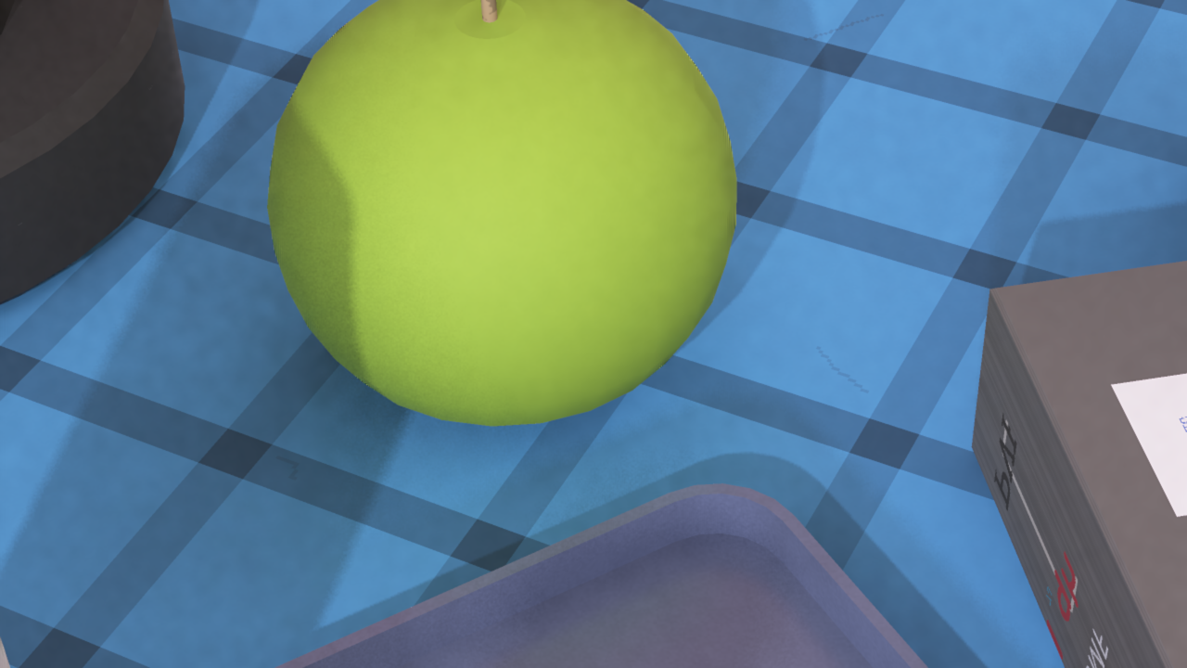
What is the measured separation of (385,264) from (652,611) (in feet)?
0.235

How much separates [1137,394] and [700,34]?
0.172m

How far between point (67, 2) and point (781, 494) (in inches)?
6.93

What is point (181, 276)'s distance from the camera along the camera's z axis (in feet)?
1.450

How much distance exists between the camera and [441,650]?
0.367 meters

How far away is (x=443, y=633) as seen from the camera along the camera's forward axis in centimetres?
36.5

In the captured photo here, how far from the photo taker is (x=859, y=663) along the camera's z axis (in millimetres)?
362

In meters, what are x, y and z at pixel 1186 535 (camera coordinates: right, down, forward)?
(0.087, 0.030, 0.332)

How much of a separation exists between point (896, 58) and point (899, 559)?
0.144m

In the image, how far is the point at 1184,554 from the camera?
330mm

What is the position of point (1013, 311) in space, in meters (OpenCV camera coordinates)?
(0.068, -0.004, 0.369)

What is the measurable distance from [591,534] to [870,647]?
49mm

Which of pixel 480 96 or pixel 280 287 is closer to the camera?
pixel 480 96

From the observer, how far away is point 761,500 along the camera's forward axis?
14.79 inches

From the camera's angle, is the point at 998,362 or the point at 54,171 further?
the point at 54,171

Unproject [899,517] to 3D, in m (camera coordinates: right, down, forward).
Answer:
(0.053, 0.031, 0.389)

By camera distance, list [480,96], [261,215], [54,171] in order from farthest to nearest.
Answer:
[261,215]
[54,171]
[480,96]

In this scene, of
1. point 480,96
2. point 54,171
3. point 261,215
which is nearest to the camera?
point 480,96

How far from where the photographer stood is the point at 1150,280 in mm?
374

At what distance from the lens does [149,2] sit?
0.453 meters

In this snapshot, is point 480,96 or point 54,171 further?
point 54,171

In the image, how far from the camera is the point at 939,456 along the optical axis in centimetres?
40.0

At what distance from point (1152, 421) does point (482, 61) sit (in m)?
0.120
